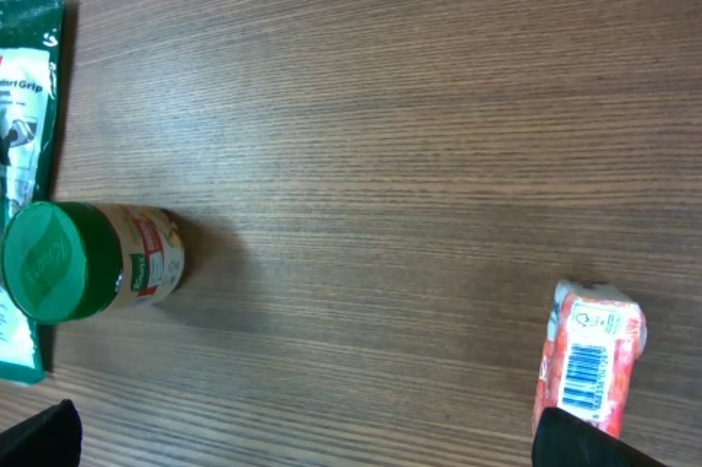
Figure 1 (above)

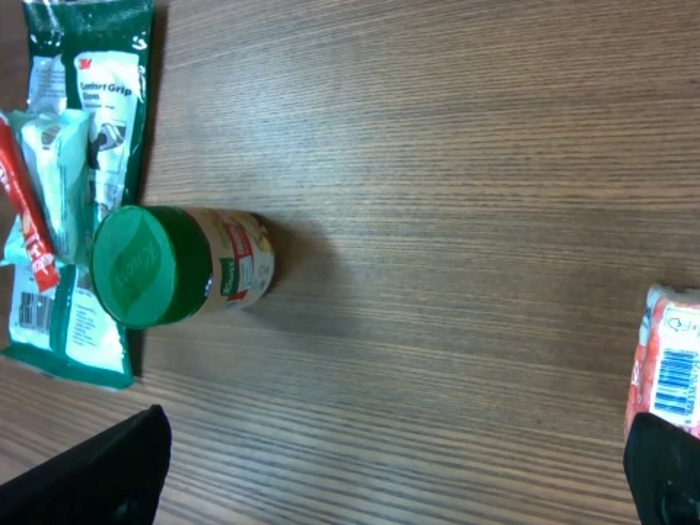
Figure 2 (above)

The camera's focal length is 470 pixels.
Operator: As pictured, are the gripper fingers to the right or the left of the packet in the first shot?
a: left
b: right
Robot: b
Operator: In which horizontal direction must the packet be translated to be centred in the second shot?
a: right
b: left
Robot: a
